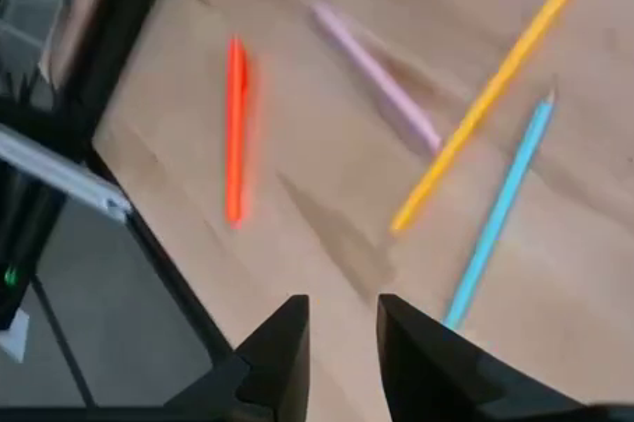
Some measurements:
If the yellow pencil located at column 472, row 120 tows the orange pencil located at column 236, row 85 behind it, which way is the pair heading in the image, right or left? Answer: right
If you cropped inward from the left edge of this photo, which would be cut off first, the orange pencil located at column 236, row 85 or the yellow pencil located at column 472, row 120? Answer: the orange pencil
